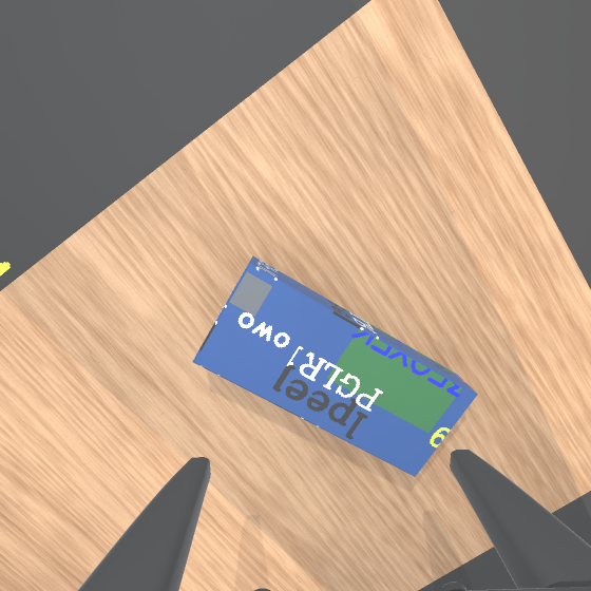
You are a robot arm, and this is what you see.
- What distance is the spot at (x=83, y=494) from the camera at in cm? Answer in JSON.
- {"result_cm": 18.9}
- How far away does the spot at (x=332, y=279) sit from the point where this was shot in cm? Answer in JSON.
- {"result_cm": 16.8}
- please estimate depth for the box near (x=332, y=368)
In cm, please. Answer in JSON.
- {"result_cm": 15.6}
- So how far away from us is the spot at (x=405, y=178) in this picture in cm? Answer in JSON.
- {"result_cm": 16.0}
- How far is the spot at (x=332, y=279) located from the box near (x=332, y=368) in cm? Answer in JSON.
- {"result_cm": 3.9}
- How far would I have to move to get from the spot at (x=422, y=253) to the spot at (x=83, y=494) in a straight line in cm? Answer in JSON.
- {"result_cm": 19.8}
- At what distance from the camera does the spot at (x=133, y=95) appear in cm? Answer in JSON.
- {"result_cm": 14.8}
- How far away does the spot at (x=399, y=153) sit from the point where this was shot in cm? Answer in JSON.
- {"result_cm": 15.7}
